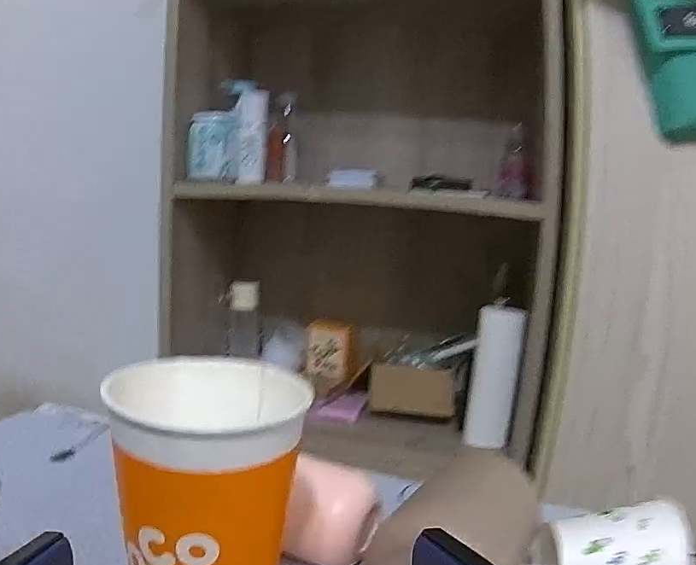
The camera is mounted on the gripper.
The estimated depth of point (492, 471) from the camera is 0.344 metres.
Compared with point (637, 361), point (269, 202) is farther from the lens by 0.417 metres.
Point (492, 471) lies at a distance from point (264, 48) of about 0.896 metres.
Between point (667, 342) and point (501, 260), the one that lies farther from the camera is point (501, 260).
